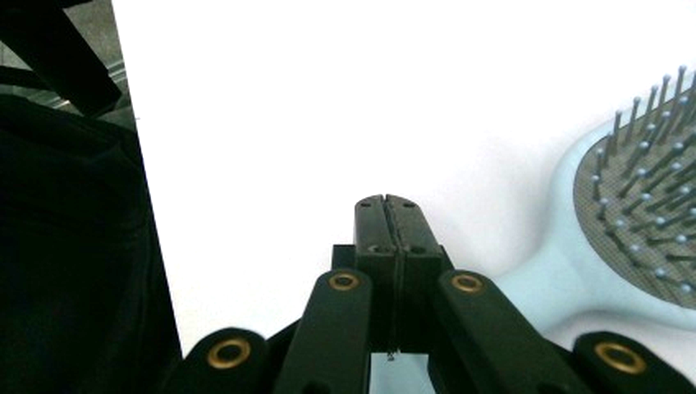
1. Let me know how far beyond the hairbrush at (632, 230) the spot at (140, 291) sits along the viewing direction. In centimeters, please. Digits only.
10.9
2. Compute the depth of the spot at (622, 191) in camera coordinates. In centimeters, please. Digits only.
10.5
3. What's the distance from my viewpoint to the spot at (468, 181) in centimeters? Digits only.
14.3
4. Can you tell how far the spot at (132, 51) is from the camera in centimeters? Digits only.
20.3
